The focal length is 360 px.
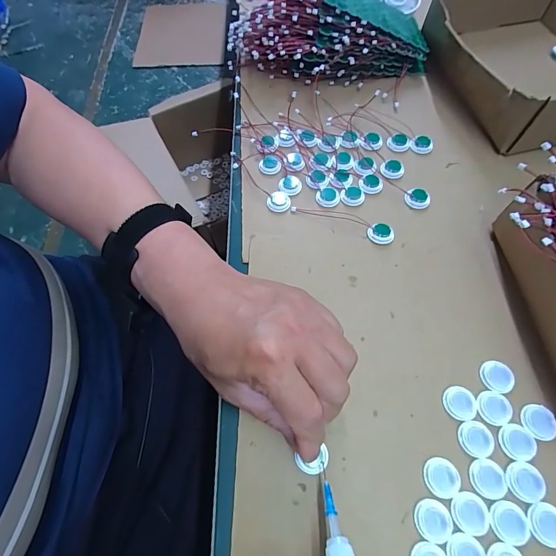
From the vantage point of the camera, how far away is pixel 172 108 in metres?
1.069

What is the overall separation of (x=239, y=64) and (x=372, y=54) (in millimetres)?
165

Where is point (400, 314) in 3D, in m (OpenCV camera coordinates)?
(0.099, 0.027, 0.316)

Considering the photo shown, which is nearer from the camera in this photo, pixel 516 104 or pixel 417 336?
pixel 417 336

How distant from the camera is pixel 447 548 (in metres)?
0.255

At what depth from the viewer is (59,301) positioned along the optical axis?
31.5cm

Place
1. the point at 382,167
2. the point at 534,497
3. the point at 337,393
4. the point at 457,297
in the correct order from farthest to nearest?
1. the point at 382,167
2. the point at 457,297
3. the point at 534,497
4. the point at 337,393

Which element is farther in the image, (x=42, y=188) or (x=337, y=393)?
(x=42, y=188)

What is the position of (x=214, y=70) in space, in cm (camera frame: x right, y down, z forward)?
(-28.1, -90.8, 148.3)

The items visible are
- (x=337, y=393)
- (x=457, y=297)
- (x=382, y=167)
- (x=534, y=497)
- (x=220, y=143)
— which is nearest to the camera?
(x=337, y=393)

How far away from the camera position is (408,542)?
25.7 cm

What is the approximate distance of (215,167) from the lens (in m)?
1.257

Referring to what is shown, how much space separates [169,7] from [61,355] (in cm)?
207.6

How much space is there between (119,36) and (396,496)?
2006 millimetres

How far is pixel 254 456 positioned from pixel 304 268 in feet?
0.498

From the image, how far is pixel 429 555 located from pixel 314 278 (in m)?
0.196

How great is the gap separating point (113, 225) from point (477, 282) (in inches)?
12.06

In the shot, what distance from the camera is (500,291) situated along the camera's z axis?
1.075 feet

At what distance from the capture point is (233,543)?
25.1cm

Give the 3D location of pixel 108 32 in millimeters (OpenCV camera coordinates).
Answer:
(-819, -1191, 1579)

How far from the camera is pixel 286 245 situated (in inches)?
13.35

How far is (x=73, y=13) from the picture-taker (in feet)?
5.486

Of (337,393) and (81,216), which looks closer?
(337,393)
